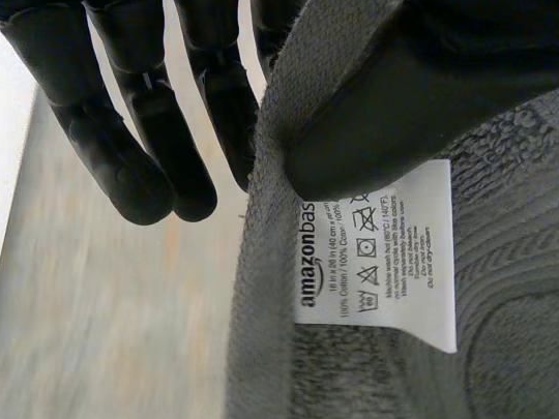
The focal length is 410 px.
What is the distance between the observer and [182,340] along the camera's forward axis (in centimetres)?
51.4

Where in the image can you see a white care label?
(376, 258)

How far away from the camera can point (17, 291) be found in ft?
1.64

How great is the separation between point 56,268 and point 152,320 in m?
0.15

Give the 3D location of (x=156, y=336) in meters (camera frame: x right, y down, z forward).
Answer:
(-0.159, 0.164, 0.511)

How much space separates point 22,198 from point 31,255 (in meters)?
0.08

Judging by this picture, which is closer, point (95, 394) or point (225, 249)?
point (95, 394)

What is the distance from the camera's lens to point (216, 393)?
499mm

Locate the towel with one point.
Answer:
(510, 336)

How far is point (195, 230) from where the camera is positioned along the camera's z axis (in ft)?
1.88

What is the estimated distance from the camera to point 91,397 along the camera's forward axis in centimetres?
47.3

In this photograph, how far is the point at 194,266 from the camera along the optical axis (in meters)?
0.55

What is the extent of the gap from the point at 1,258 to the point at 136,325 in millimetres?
198

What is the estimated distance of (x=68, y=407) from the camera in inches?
18.34

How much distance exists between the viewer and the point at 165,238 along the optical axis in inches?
22.00

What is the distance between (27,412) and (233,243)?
1.066 feet

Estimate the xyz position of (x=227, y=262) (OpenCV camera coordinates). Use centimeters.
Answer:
(-7.4, 7.4, 56.5)
